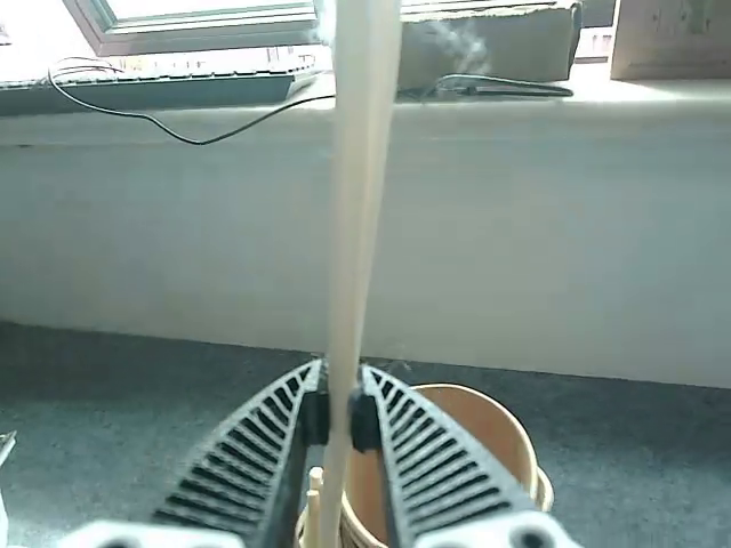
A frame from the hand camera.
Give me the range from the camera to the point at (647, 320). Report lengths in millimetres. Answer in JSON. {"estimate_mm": 613}
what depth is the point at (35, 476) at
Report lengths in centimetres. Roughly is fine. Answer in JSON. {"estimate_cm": 60}
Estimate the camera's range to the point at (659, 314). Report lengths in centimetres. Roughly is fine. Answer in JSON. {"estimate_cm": 61}
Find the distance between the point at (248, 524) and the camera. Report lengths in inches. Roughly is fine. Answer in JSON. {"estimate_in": 3}
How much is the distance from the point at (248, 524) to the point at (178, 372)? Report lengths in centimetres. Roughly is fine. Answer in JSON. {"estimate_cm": 74}
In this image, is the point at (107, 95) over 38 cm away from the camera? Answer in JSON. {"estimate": true}
